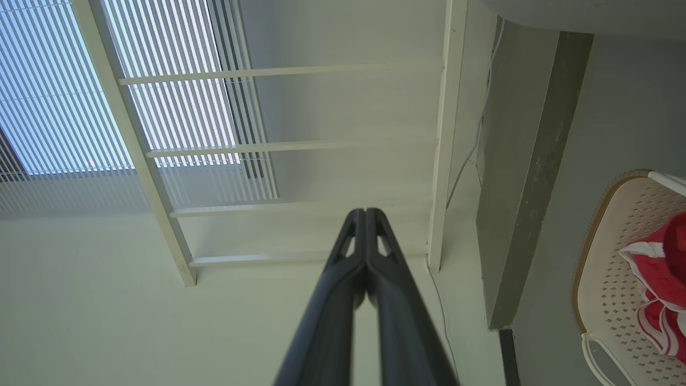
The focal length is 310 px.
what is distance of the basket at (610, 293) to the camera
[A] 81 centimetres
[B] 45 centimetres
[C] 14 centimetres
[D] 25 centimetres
[B]

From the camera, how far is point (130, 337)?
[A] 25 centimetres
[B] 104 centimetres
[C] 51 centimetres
[B]

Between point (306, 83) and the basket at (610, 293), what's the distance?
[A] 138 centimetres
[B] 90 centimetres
[B]

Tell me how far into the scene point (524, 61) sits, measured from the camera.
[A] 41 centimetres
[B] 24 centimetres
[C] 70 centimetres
[C]

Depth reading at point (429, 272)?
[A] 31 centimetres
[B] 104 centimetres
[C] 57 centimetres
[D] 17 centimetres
[B]

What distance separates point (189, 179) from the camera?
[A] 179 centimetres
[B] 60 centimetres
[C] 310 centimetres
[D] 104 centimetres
[D]

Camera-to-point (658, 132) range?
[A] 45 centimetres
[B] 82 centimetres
[A]

